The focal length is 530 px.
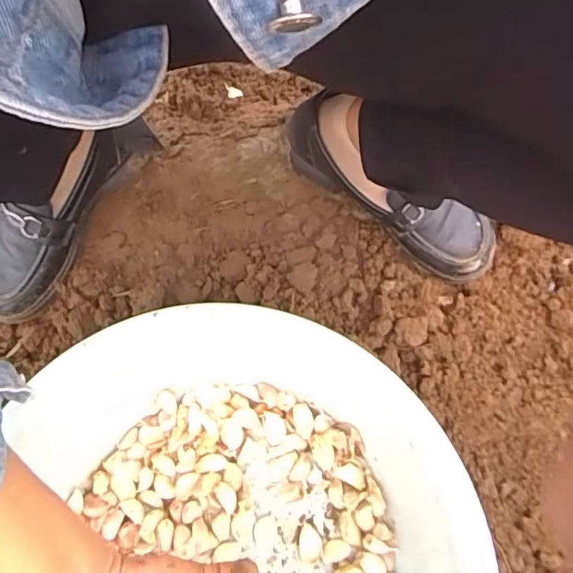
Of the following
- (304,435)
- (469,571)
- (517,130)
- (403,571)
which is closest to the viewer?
(517,130)

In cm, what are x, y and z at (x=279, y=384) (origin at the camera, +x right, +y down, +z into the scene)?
(-0.6, 8.4, 44.9)

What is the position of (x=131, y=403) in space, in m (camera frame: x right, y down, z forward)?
(-0.132, 0.100, 0.448)

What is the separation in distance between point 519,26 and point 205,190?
39.4 cm

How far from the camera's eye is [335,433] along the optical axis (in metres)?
0.423

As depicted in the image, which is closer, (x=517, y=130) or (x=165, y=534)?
(x=517, y=130)

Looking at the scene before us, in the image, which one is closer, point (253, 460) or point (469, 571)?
point (469, 571)

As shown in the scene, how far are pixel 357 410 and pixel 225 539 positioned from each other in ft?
0.513

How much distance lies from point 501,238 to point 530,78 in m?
0.349

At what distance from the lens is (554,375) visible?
527 millimetres

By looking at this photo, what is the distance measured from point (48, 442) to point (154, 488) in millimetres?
97

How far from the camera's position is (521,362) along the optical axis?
0.533 meters

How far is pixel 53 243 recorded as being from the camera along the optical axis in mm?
513

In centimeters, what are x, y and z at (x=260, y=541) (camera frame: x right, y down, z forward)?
(-2.2, 21.1, 43.5)

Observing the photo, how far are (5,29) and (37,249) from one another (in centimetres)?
40.4

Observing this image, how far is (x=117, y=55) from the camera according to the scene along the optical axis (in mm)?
228

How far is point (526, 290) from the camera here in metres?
0.571

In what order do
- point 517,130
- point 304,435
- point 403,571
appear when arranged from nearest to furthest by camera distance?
point 517,130 → point 403,571 → point 304,435

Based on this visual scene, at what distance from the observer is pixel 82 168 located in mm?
508

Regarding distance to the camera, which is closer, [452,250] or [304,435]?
[304,435]

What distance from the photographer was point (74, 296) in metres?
0.539

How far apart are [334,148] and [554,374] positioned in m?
0.314

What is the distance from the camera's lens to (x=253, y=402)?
0.460 m
